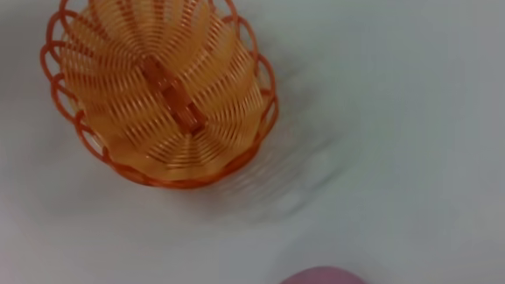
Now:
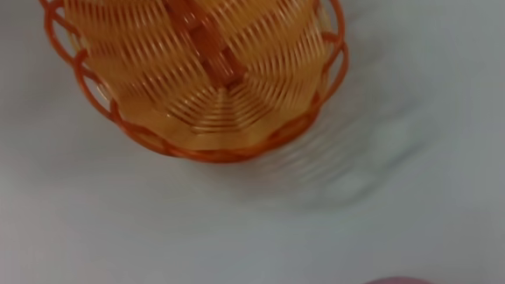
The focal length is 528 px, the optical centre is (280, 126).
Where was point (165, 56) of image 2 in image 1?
[144, 112]
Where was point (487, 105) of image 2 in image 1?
[388, 137]
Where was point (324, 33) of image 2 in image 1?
[262, 89]
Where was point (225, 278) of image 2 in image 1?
[194, 277]
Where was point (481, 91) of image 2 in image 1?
[385, 126]
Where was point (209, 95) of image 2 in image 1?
[178, 140]
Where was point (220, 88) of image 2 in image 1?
[187, 134]
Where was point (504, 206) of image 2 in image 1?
[402, 210]
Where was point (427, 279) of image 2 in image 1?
[346, 267]
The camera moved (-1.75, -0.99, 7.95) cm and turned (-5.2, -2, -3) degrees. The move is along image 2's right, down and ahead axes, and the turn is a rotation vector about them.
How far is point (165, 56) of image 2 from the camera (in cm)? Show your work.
Match in image 1: (144, 112)
Lens distortion: small
Without the rotation = (144, 112) rotated by (5.2, 2, 3) degrees = (165, 57)
Disparity in y = 57 - 56 = 1 px, too small to triangulate
Depth by eye ≈ 27.0 cm
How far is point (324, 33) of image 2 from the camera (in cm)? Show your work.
Match in image 1: (262, 89)
Lens distortion: small
Without the rotation = (262, 89) rotated by (5.2, 2, 3) degrees = (284, 40)
Disparity in x = 284 - 324 = -40 px
Pixels from centre = 284 - 280 = 4 px
Depth = (focal length × move right - pixels from centre × move ahead) / disparity = (528 × (-1.75) - 4 × 7.95) / (-40) = (-924 - 31.8) / (-40) = -955.8 / (-40) = 23.9 cm
